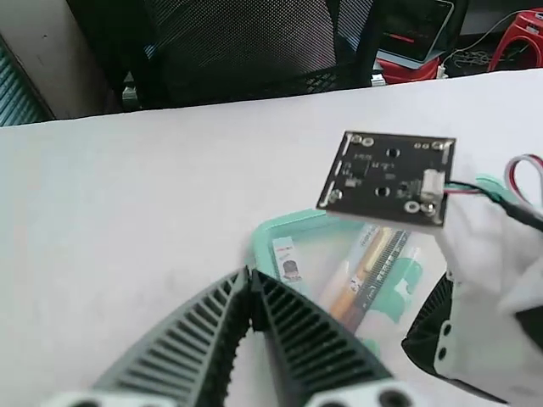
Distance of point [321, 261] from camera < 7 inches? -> No
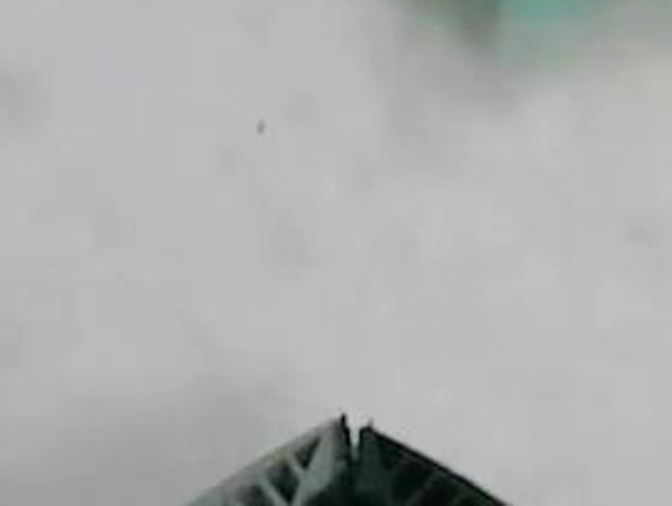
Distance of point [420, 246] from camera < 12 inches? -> Yes
